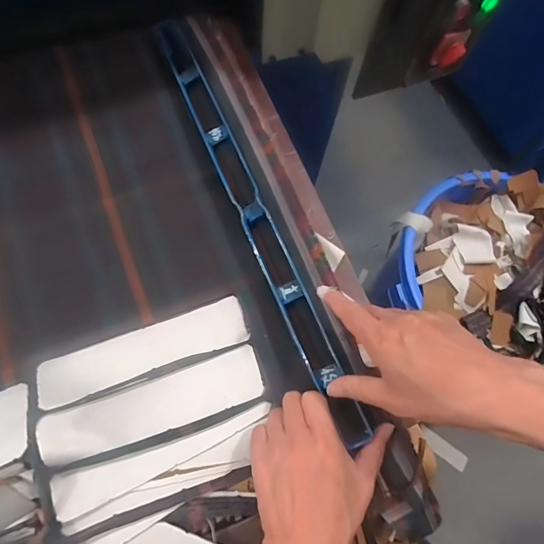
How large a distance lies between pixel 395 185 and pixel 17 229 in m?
1.377

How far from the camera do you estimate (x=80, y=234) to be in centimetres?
41.8

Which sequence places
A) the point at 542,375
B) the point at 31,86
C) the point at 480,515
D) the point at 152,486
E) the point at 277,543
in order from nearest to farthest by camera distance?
the point at 542,375 < the point at 277,543 < the point at 152,486 < the point at 31,86 < the point at 480,515

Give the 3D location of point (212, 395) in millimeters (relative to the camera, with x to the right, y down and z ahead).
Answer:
(-59, 122, 370)

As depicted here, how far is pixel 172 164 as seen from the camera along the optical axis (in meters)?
0.447

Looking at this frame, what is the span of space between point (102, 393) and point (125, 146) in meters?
0.285

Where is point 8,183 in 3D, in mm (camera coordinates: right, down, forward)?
(-308, -103, 436)

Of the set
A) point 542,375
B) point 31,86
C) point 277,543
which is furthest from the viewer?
point 31,86

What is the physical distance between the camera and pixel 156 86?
47.9 cm

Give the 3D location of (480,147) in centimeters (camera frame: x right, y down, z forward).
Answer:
(96.1, -57.4, 171.9)

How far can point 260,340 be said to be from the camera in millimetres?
395

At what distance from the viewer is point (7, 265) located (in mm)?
393

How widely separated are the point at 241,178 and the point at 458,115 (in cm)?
170.9

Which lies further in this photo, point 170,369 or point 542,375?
point 170,369

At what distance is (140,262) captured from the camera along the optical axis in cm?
40.6

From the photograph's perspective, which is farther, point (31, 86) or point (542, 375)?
point (31, 86)

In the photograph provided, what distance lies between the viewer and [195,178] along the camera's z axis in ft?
1.453

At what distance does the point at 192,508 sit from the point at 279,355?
0.526ft

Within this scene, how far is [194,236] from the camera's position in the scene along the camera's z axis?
16.64 inches

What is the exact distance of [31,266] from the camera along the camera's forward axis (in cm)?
39.5

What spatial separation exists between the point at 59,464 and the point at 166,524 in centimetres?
10.9

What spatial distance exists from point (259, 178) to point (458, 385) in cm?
30.7

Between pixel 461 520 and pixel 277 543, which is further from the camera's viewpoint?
pixel 461 520
